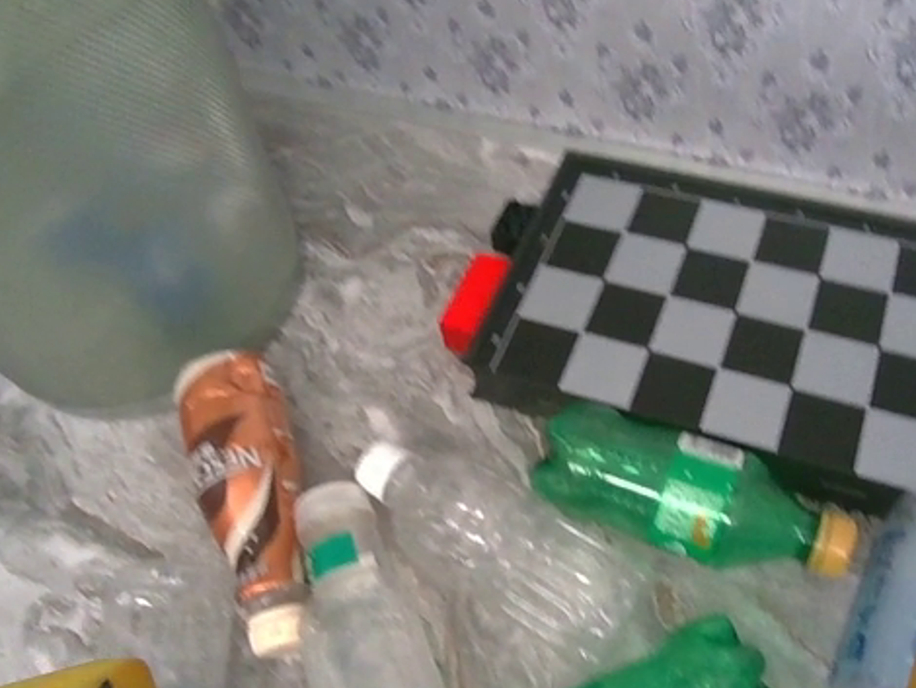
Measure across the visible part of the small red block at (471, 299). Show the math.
True size ≈ 6.8 cm
Opposite edges: (447, 347), (496, 254)
Size in the image = sqrt((496 - 447)^2 + (347 - 254)^2) = 105 px
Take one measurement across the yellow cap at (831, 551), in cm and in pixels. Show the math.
True size ≈ 3.0 cm
Opposite edges: (824, 575), (843, 516)
Size in the image = sqrt((843 - 824)^2 + (575 - 516)^2) = 62 px
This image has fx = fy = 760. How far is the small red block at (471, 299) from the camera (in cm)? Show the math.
Distance from the camera = focal length * true size / size in the image = 760 * 6.8 / 105 = 49.2 cm
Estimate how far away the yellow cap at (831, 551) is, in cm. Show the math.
Distance from the camera = focal length * true size / size in the image = 760 * 3.0 / 62 = 36.8 cm
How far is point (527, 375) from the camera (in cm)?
42.8
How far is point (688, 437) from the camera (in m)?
0.385
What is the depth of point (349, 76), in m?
0.648
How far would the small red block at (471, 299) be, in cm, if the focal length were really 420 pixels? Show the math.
Distance from the camera = focal length * true size / size in the image = 420 * 6.8 / 105 = 27.2 cm
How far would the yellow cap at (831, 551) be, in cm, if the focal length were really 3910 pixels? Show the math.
Distance from the camera = focal length * true size / size in the image = 3910 * 3.0 / 62 = 189.2 cm
